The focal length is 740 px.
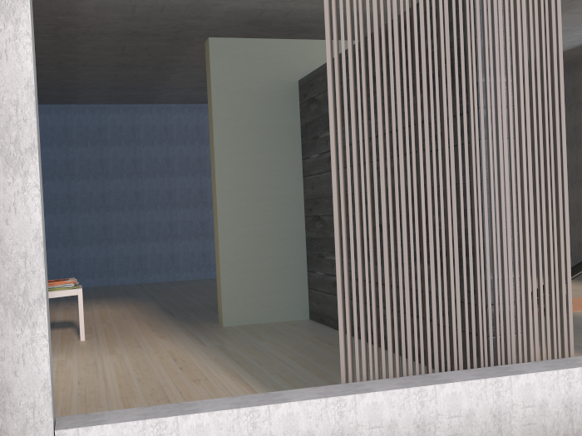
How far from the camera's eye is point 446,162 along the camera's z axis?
3097mm

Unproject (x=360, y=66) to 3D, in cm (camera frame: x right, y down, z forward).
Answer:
(49, -107, 520)

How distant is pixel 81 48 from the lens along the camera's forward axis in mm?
7642

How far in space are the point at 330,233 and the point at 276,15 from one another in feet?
7.09

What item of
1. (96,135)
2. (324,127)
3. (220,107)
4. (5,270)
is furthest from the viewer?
(96,135)

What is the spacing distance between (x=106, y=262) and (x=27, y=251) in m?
9.04

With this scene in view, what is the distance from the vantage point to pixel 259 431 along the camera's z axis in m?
2.65

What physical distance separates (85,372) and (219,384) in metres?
1.05

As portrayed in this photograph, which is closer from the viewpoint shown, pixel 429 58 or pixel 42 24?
pixel 429 58

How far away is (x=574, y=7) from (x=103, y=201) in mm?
7197

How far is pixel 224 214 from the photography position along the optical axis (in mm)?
6423

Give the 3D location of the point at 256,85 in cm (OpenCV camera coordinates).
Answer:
(-30, -117, 651)

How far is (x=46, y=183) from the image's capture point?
36.1 ft

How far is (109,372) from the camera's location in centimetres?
467

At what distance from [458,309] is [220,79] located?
12.8 ft

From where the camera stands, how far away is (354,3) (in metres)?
2.99

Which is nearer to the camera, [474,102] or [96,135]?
[474,102]

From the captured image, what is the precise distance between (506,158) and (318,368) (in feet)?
6.32

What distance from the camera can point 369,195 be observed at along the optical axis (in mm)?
3000

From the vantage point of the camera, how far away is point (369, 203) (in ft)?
9.84

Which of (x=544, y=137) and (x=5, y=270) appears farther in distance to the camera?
(x=544, y=137)

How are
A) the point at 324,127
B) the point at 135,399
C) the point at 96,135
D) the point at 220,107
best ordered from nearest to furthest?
the point at 135,399 < the point at 324,127 < the point at 220,107 < the point at 96,135

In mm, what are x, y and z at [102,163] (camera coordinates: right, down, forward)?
(-2867, -834, 11243)
